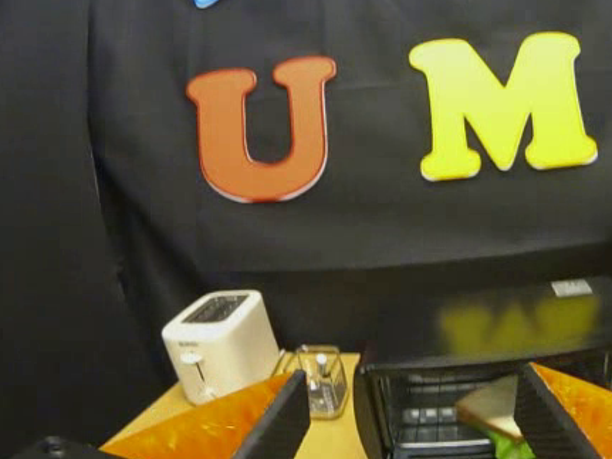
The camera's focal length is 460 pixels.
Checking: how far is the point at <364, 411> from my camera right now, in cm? The depth is 41 centimeters.
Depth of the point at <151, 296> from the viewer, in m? I'd say 0.95 meters.
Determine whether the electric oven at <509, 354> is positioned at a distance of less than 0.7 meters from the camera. Yep.
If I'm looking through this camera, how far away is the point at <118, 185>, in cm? About 90 centimeters.
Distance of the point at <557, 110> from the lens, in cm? About 67 centimeters from the camera.
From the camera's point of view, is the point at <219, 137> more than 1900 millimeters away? Nope.
